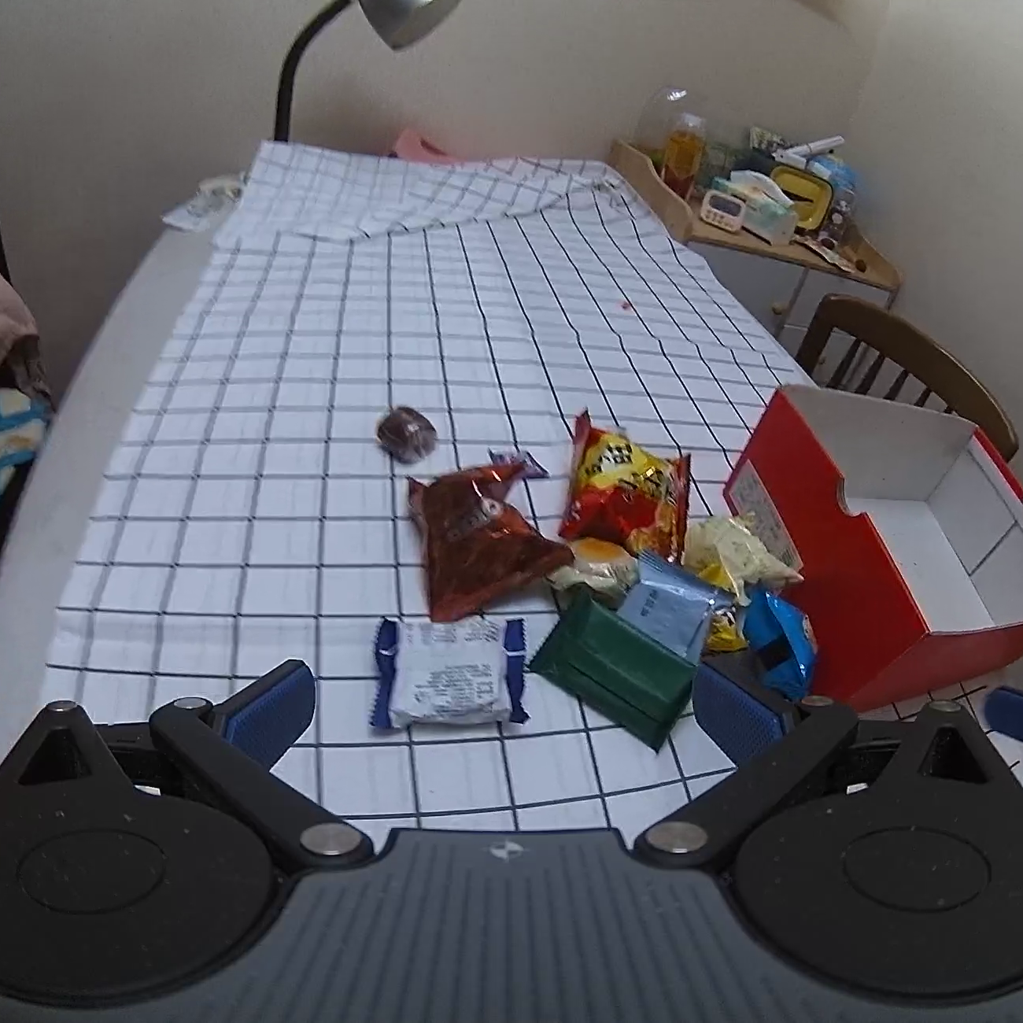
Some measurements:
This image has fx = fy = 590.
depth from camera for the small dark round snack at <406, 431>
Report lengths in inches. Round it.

About 16 in from the camera.

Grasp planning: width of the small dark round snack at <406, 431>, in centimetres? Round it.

Around 4 cm across.

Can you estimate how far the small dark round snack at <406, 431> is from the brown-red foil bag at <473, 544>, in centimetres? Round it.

The distance is about 12 cm.

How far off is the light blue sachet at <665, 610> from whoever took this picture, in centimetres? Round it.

Around 32 cm.

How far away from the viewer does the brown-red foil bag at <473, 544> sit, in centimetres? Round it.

The camera is 33 cm from the brown-red foil bag at <473, 544>.

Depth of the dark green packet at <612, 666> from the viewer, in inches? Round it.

It's about 12 in away.

